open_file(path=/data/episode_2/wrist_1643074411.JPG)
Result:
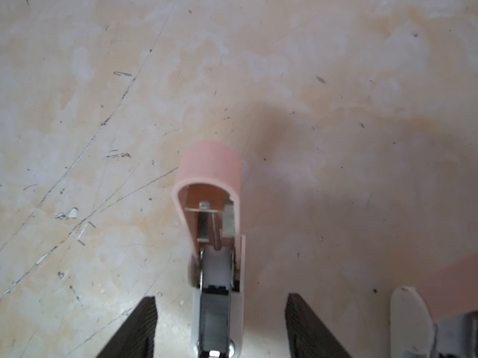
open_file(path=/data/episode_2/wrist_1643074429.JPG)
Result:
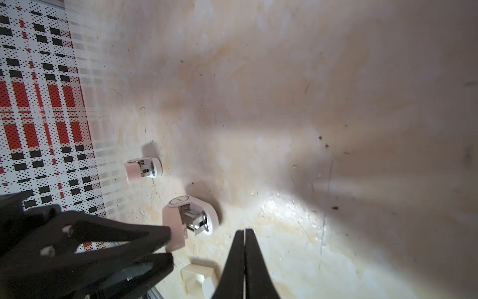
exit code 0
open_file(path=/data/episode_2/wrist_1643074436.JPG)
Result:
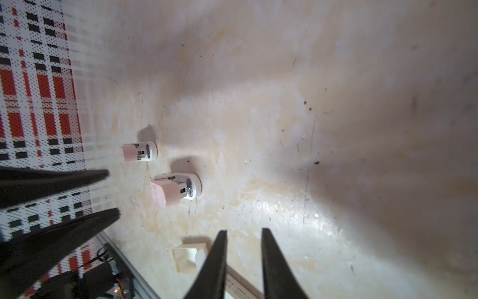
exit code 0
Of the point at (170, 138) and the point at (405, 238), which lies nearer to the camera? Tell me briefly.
Going with the point at (405, 238).
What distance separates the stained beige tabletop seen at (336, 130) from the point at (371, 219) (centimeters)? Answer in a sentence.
I'd say 5.2 centimeters.
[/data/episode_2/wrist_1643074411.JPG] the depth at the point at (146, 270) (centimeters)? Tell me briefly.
13.2 centimeters from the camera.
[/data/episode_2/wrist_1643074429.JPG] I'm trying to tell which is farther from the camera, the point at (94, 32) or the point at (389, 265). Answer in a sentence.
The farther one is the point at (94, 32).
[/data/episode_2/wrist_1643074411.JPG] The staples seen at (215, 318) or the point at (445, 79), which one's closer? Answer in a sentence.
The staples seen at (215, 318) sit closer.
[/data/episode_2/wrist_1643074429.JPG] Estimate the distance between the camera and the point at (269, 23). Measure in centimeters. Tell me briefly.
10.3 centimeters, roughly.
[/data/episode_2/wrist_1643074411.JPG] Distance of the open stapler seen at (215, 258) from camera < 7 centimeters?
nope
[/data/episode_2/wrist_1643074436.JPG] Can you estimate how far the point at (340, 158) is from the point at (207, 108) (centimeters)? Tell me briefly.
approx 12.3 centimeters
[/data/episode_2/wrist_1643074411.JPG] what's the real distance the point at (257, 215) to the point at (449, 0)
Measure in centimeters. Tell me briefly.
Best guess: 16.0 centimeters.
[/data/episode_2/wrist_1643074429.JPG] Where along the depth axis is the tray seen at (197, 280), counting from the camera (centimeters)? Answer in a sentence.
That's 21.9 centimeters.
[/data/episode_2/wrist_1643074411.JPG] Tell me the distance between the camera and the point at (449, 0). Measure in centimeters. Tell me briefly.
About 14.5 centimeters.
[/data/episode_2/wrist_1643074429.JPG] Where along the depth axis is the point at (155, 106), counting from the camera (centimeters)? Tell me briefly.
About 22.1 centimeters.
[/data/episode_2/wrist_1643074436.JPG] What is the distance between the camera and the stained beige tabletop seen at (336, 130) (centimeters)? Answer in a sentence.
That's 10.1 centimeters.
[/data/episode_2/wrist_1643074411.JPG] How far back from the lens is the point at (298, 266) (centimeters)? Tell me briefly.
13.1 centimeters, roughly.
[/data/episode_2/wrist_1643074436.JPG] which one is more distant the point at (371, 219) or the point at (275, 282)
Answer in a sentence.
That would be the point at (371, 219).
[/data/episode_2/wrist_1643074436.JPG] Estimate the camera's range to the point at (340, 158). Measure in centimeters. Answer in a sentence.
That's 10.2 centimeters.
